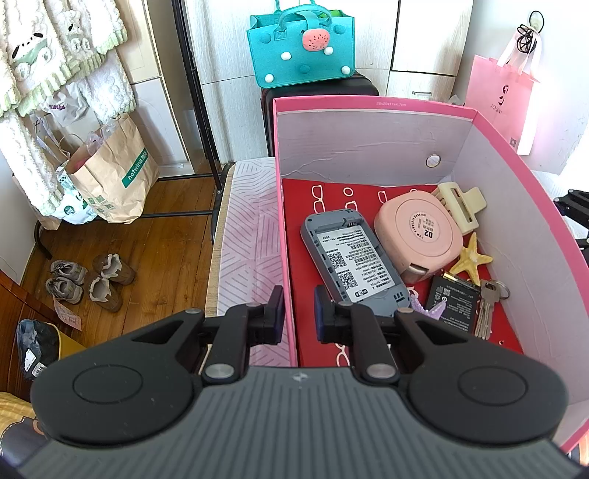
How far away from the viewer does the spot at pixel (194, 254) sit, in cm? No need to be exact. 105 cm.
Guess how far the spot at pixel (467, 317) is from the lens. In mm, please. 192 mm.
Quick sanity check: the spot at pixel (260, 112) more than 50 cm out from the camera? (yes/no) Yes.
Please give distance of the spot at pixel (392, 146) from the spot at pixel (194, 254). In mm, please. 962 mm.
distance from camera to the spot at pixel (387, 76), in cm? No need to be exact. 95 cm.
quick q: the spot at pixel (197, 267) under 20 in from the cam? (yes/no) No.
